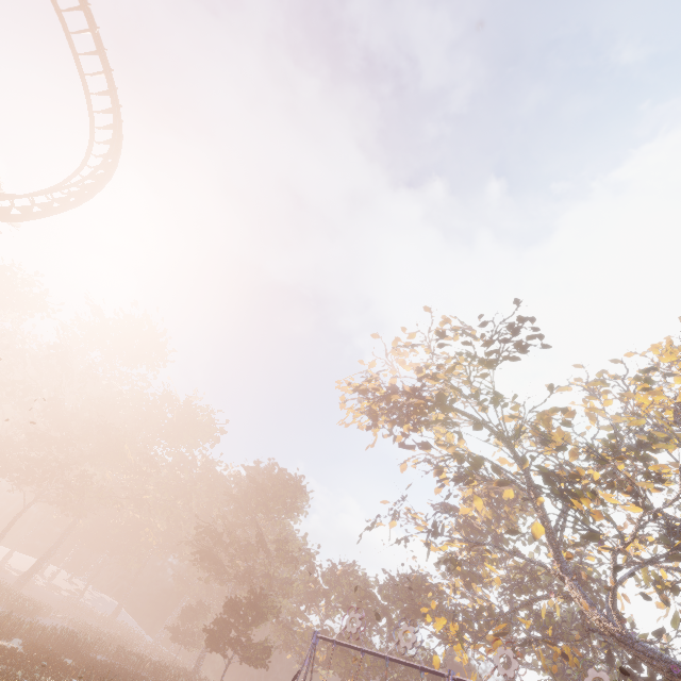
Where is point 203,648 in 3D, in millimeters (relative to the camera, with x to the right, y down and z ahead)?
(-17631, 39721, 43906)

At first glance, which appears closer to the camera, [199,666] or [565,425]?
[565,425]

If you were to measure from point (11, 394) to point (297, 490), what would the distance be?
1642 inches

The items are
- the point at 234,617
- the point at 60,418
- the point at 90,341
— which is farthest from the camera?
the point at 90,341

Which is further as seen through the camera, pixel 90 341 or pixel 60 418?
pixel 90 341

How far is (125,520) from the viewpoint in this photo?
6919 centimetres

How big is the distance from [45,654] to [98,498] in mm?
33302

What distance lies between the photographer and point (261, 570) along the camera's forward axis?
5231cm

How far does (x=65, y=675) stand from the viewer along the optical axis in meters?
18.4

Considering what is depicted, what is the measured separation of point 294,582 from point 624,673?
156 ft

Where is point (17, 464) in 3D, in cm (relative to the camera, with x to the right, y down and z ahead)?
(-4247, 1630, 4478)

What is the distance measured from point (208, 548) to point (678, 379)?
179ft

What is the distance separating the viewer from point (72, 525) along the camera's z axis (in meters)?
53.5

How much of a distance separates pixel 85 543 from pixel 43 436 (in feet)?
126

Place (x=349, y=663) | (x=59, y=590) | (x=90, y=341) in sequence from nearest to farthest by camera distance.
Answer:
(x=349, y=663) < (x=90, y=341) < (x=59, y=590)

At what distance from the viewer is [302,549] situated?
52.2 metres

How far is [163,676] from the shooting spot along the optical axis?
109 ft

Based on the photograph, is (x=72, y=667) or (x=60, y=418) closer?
(x=72, y=667)

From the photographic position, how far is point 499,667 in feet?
35.8

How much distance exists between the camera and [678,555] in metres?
19.8

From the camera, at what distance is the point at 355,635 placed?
46031 mm

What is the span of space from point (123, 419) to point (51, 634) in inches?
1400

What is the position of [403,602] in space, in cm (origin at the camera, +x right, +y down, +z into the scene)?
(831, 3445, 4472)
